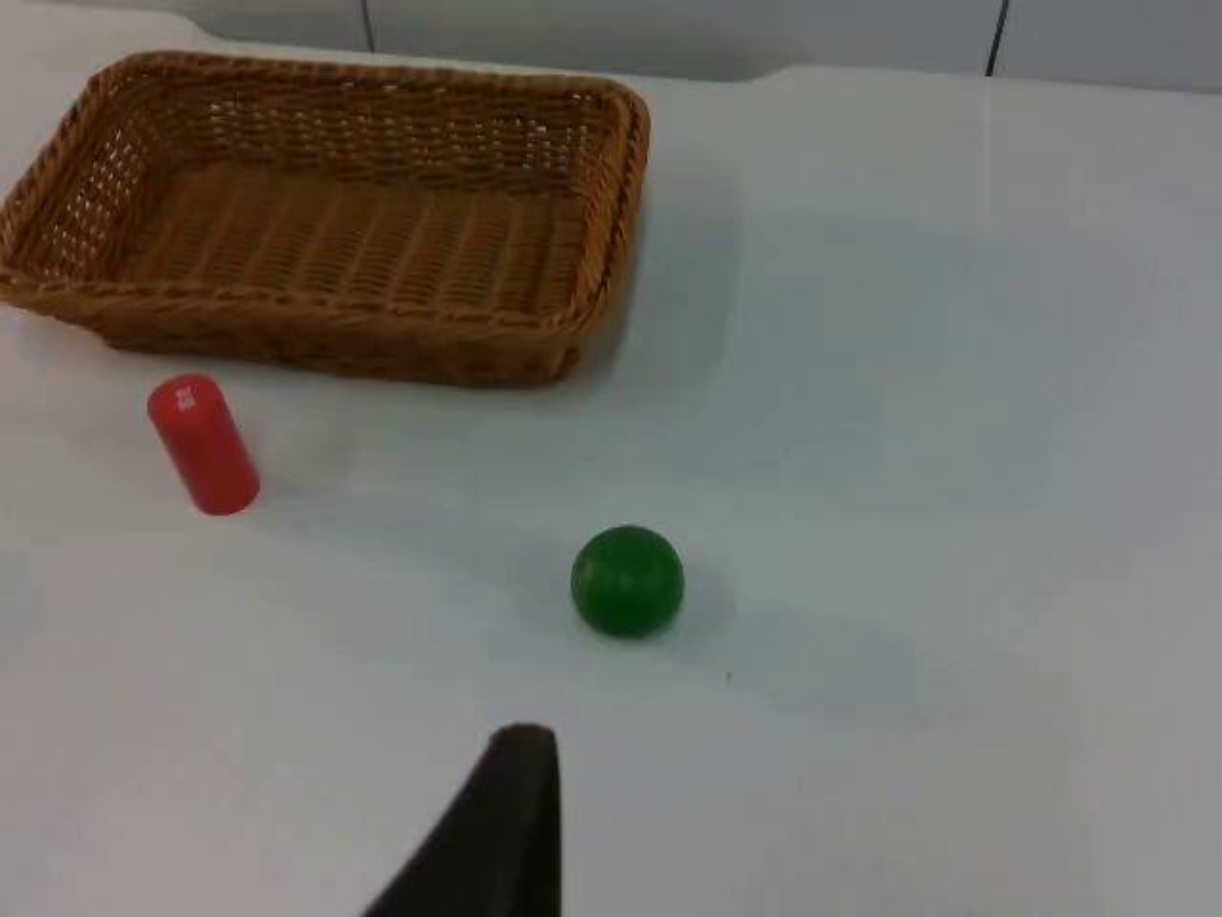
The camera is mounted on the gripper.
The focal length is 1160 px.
<question>how wide is the ball, more than 2 centimeters? (yes/no)</question>
<answer>Yes.</answer>
<question>Work out how far the ball at (629, 579) is from the basket at (346, 218). I need it in centimetres.</question>
<answer>Looks like 30.1 centimeters.</answer>
<question>Which one is closer up, the ball or the basket?</question>
<answer>Should be the ball.</answer>
